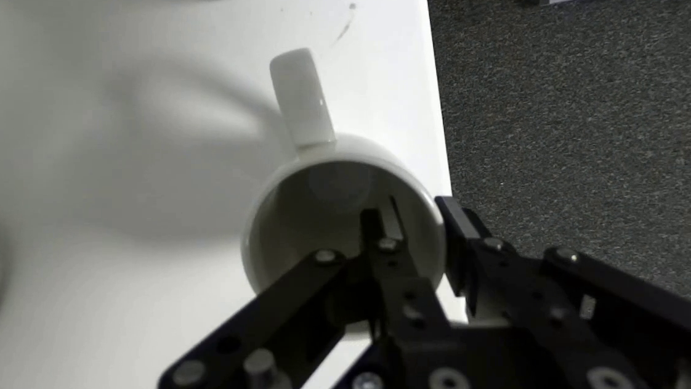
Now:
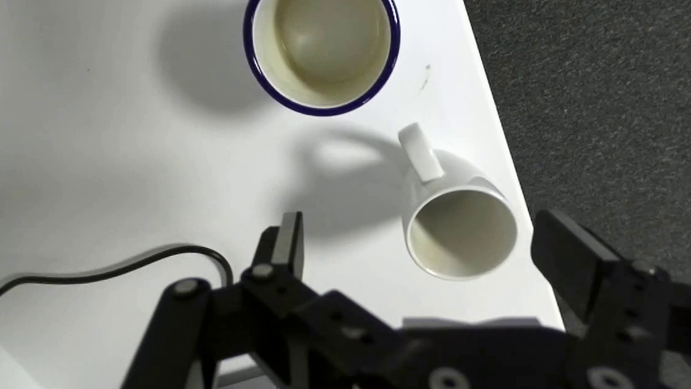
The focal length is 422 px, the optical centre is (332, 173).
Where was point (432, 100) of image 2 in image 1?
[351, 59]
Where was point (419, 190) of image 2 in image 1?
[289, 160]
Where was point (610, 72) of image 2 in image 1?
[548, 155]
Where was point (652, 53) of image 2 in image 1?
[588, 146]
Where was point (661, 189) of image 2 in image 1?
hidden
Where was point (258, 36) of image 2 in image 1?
out of view
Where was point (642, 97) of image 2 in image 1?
[574, 186]
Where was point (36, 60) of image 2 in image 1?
out of view
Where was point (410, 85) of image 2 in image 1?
[323, 27]
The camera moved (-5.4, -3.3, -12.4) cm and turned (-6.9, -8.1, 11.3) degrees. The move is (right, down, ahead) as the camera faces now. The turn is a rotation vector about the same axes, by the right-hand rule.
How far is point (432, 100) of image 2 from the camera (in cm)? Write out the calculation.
In image 1: (351, 59)
Lens distortion: small
Corrected for the turn = (351, 59) rotated by (6.9, 8.1, -11.3) degrees = (384, -7)
Disparity in y = -7 - 100 = -107 px
Pixels from centre = -7 - 173 = -180 px
Depth = (focal length × move down - pixels from centre × move ahead) / disparity = (422 × (-3.3) - (-180) × (-12.4)) / (-107) = (-1392.6 - 2232) / (-107) = -3624.6 / (-107) = 33.9 cm
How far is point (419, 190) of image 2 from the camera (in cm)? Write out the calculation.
In image 1: (289, 160)
Lens distortion: small
Corrected for the turn = (289, 160) rotated by (6.9, 8.1, -11.3) degrees = (342, 112)
Disparity in y = 112 - 190 = -78 px
Pixels from centre = 112 - 173 = -61 px
Depth = (focal length × move down - pixels from centre × move ahead) / disparity = (422 × (-3.3) - (-61) × (-12.4)) / (-78) = (-1392.6 - 756.4) / (-78) = -2149 / (-78) = 27.6 cm
